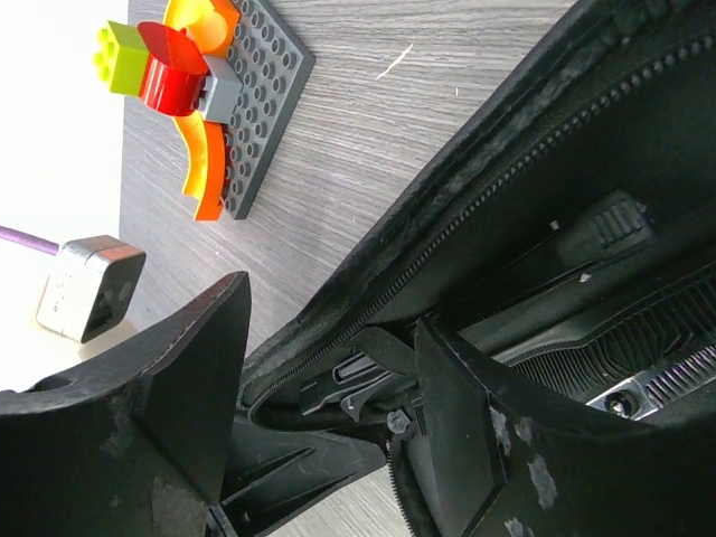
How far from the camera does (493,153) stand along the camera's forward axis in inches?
4.10

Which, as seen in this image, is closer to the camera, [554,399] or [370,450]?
[554,399]

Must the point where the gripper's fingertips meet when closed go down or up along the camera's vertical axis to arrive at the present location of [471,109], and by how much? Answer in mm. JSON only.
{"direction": "up", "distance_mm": 83}

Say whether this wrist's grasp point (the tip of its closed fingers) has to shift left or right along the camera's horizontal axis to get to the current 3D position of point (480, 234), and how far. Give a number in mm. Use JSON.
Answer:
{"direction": "right", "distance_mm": 41}

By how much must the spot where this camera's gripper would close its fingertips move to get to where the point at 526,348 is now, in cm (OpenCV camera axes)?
(6.6, 0.9, 1.3)

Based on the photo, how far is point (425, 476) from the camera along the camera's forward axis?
0.228 m

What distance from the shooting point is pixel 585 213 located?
0.432 ft

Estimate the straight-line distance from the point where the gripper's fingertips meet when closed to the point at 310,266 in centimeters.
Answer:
14.7

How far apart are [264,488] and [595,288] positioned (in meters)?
0.171

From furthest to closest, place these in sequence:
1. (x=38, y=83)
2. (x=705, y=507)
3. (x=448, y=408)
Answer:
(x=38, y=83)
(x=448, y=408)
(x=705, y=507)

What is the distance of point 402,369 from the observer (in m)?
0.180

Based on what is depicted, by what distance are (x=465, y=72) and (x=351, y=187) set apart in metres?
0.084

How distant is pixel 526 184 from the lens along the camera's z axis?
114 mm

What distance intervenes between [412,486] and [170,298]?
1.082 feet

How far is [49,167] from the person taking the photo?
1.899 feet

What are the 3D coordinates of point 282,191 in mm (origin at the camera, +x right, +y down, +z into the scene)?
(-49, -49, 309)

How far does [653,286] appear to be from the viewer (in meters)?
0.142

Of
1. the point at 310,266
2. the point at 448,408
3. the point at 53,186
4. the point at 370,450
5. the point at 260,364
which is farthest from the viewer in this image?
the point at 53,186

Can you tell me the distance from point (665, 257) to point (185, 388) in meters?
0.131

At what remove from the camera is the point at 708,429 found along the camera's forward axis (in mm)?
38

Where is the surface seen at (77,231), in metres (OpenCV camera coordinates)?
(-0.378, -0.051, 0.631)

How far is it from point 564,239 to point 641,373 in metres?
0.049

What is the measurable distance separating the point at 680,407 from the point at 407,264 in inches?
3.63

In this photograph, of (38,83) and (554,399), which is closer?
(554,399)

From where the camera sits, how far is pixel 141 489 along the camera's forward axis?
0.072m

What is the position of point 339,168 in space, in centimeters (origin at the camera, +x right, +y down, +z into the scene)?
(-1.1, -5.5, 26.6)
